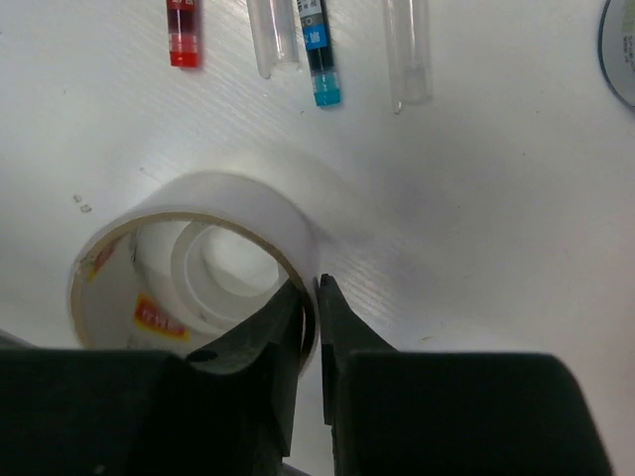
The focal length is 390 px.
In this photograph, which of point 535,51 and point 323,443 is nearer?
point 535,51

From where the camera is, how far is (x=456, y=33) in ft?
0.450

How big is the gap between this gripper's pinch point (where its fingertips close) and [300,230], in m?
0.022

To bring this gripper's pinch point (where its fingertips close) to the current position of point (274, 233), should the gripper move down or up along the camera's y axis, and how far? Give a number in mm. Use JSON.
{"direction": "up", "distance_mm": 20}

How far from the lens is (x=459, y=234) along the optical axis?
6.48 inches

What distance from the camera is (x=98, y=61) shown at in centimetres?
14.2

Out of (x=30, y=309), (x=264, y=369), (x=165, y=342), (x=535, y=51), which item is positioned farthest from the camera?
(x=30, y=309)

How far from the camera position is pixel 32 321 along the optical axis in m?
0.185

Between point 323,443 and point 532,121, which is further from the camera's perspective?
point 323,443

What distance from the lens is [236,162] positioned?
15.5cm

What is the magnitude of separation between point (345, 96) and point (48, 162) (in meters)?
0.123

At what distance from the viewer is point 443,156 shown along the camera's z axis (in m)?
0.153

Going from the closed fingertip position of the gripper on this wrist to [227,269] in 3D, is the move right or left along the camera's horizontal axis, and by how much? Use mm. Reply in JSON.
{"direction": "left", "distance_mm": 38}

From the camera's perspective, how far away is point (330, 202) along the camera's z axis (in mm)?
160

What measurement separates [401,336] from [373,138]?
0.305ft

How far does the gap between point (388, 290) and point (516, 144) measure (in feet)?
0.261

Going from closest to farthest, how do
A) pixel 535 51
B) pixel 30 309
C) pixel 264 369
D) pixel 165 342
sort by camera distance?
pixel 264 369 → pixel 535 51 → pixel 165 342 → pixel 30 309

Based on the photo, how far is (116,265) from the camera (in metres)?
0.143

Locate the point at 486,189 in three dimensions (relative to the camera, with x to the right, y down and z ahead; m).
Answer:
(0.065, -0.018, 0.157)

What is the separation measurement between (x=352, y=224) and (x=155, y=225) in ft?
0.273

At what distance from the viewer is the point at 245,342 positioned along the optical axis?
8.4 cm

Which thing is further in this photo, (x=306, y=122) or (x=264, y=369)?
(x=306, y=122)

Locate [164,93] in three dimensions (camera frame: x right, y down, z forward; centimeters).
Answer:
(-6.1, -5.3, 14.6)

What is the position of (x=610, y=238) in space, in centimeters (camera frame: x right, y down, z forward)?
(12.1, 0.2, 16.4)

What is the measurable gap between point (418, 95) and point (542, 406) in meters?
0.132

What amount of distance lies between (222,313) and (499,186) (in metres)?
0.128

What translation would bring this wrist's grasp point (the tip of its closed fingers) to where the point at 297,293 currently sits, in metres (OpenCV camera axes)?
(-0.003, 0.000, -0.024)
